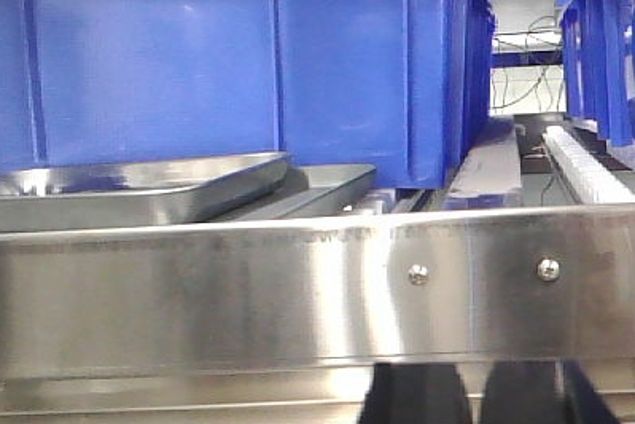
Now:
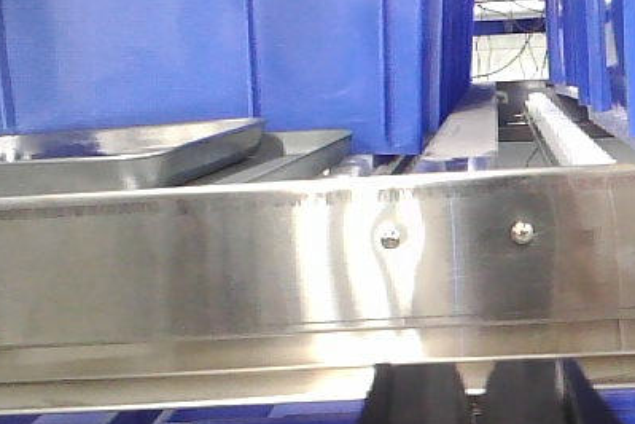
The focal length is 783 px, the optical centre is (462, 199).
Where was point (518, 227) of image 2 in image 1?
[544, 264]
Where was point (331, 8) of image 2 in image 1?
[356, 46]
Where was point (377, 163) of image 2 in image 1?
[400, 197]
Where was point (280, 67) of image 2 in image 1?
[305, 103]
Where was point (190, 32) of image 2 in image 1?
[218, 69]
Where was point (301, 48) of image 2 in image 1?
[326, 84]
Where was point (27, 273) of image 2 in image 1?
[61, 307]
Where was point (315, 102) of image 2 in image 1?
[339, 137]
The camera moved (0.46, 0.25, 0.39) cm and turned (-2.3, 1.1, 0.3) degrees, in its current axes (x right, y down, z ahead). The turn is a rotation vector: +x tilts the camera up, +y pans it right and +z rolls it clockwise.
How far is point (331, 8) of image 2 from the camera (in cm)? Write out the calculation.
Match in image 1: (356, 46)
Lens distortion: small
Without the rotation = (356, 46) rotated by (2.3, -1.1, -0.3) degrees = (339, 13)
Shift in x = 339 - 331 = 8 px, too small to triangulate
Depth ~ 57.6 cm
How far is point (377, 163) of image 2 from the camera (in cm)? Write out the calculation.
Match in image 1: (400, 197)
Lens distortion: small
Without the rotation = (400, 197) rotated by (2.3, -1.1, -0.3) degrees = (385, 166)
Shift in x = 385 - 377 = 8 px, too small to triangulate
Depth ~ 60.2 cm
